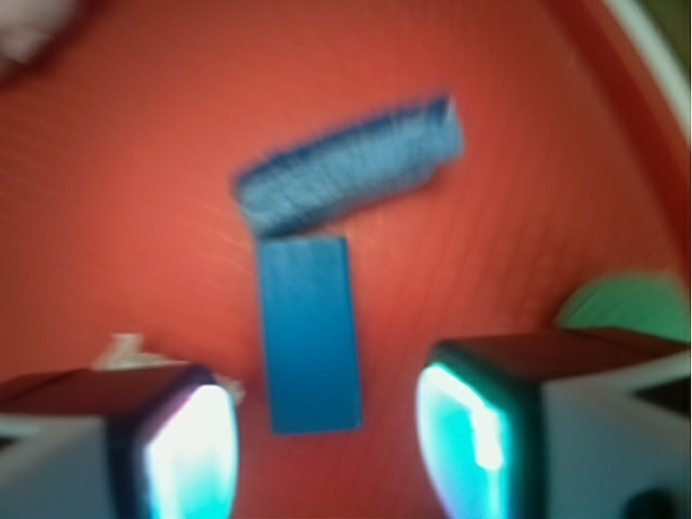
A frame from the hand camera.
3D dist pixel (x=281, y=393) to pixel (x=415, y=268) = 6.7 centimetres.
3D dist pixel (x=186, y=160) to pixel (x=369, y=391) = 11.6 centimetres.
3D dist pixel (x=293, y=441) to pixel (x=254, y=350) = 3.8 centimetres.
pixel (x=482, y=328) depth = 13.5 centimetres.
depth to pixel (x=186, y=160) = 14.1 centimetres.
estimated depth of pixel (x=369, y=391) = 13.5 centimetres.
